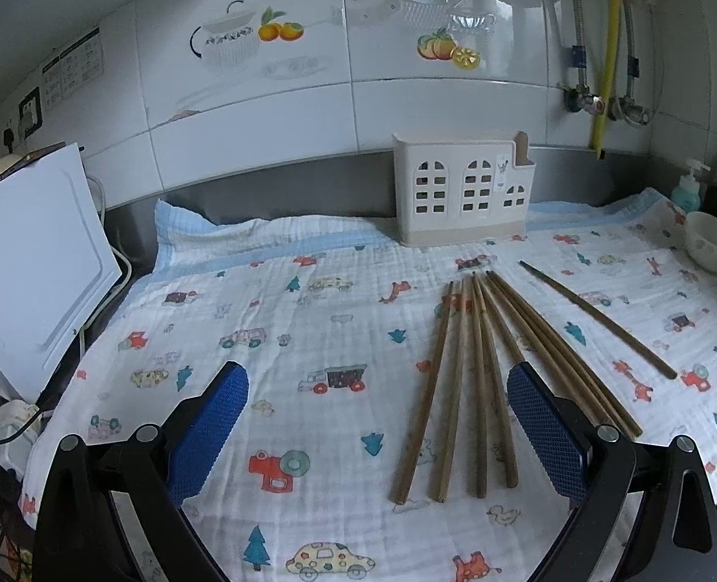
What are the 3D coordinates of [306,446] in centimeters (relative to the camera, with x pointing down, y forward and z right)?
(11.1, 21.0, -3.8)

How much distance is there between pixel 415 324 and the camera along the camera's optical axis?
0.985ft

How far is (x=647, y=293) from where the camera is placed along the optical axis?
276mm

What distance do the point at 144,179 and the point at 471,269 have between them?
0.524m

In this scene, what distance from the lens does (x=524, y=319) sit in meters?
0.280

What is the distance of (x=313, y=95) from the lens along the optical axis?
39.4 cm

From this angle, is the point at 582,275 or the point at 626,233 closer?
the point at 582,275

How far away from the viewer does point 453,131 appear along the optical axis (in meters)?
0.437

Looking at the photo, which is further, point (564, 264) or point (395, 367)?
point (564, 264)

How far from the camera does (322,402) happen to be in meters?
0.241

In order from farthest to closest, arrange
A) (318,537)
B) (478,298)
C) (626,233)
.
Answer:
(626,233) > (478,298) > (318,537)

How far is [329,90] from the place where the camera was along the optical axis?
15.41 inches

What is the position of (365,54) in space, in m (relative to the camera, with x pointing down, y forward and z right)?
(-0.331, 0.363, 0.004)

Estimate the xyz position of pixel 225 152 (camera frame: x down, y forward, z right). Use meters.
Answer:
(-0.207, 0.428, -0.205)

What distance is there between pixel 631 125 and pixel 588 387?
0.535 m

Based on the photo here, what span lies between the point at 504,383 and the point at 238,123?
18.45 inches

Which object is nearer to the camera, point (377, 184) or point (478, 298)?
point (478, 298)

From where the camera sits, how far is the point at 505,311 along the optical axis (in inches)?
11.72

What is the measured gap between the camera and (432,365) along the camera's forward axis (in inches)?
10.13

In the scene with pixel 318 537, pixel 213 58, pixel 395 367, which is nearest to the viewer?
pixel 318 537

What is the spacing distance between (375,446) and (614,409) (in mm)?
190

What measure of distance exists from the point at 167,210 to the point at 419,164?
365 millimetres

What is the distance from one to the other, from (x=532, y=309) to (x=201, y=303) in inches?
14.65
